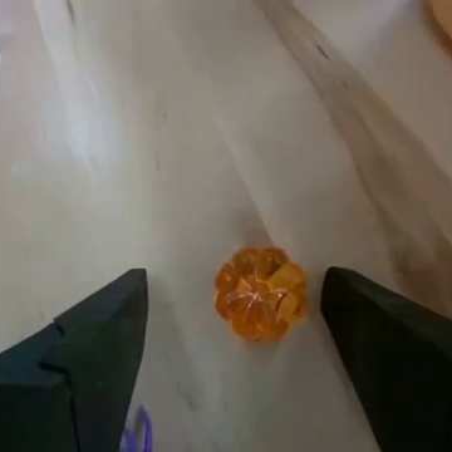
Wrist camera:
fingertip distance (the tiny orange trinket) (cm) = 0.7
